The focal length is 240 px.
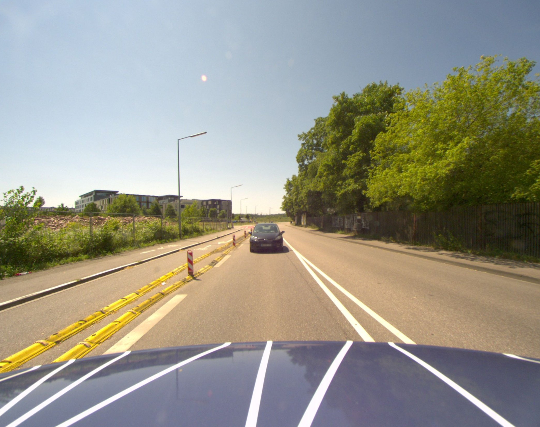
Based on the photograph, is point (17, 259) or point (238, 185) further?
point (238, 185)

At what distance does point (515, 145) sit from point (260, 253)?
1123cm

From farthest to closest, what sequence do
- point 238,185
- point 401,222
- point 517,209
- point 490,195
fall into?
point 238,185
point 401,222
point 490,195
point 517,209

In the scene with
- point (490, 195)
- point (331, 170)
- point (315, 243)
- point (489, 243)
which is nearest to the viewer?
point (489, 243)

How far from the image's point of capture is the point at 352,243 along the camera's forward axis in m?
16.6

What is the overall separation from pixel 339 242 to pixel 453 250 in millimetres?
7824

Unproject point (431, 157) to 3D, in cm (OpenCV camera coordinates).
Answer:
(750, -257, 1103)

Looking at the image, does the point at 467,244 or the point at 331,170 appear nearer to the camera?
the point at 467,244

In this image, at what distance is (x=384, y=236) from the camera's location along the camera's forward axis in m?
17.1

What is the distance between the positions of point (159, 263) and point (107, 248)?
3.65 m

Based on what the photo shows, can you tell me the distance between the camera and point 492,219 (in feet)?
31.0

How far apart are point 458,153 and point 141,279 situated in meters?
11.0

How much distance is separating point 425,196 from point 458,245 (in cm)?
251

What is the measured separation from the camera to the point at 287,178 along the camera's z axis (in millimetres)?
60557

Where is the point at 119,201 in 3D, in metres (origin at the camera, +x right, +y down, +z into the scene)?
(-38.20, -2.91, 60.54)

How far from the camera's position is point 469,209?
1045 cm

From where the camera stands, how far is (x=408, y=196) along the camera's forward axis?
1206cm

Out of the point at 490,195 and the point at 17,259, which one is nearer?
the point at 17,259

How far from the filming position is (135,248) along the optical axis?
13235 millimetres

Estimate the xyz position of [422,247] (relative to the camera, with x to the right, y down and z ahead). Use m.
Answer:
(8.26, 1.85, 12.71)

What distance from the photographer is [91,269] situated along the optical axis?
8.31 m

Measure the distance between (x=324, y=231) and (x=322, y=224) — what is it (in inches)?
241

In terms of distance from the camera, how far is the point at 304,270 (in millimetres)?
7819
